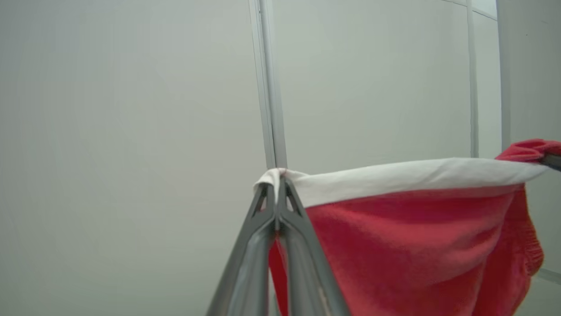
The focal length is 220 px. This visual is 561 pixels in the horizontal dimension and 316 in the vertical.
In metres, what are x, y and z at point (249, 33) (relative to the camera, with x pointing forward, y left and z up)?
(0.635, 0.086, 0.353)

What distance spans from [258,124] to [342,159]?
31.4 centimetres

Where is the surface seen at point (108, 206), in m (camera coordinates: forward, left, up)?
(0.520, 0.417, -0.117)

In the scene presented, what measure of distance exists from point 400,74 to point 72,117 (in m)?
0.976

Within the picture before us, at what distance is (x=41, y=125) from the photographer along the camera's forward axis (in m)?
0.463

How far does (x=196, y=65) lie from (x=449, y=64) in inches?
37.18

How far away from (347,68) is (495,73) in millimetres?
735

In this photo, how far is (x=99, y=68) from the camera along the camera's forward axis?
19.66 inches

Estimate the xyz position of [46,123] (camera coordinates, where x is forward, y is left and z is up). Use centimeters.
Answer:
(46.7, 51.9, 7.8)

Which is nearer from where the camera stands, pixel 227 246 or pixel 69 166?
pixel 69 166

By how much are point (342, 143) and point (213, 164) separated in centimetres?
42.8

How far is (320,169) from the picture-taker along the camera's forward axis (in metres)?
0.731

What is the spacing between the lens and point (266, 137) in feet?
2.203

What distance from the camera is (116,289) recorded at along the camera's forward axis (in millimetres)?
522

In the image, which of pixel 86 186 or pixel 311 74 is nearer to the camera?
pixel 86 186

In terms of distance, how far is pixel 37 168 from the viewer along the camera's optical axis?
463 millimetres

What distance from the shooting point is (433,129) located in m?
0.882

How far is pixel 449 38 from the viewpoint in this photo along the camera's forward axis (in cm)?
84.5

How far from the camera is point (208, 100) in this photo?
60.0 cm

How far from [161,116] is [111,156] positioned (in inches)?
5.96

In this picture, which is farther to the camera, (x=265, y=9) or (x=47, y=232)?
(x=265, y=9)
